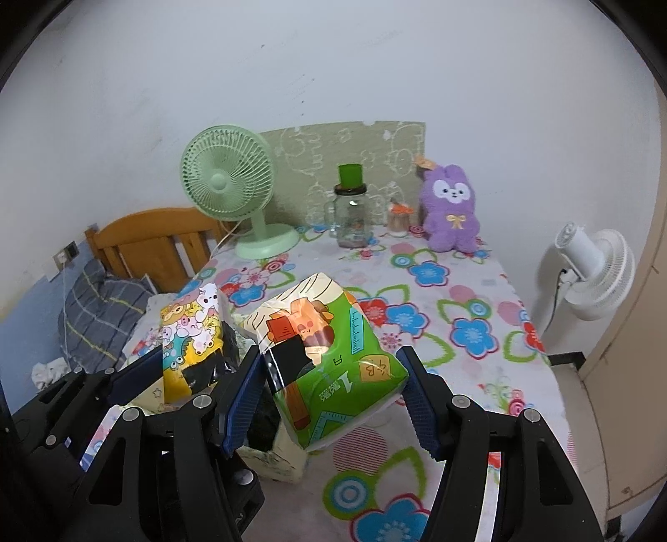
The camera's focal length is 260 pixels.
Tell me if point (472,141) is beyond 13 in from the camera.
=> Yes
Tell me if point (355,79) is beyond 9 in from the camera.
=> Yes
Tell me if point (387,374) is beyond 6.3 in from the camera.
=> No
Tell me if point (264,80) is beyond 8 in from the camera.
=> Yes
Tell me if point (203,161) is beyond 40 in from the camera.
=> No
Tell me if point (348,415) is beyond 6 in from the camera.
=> No
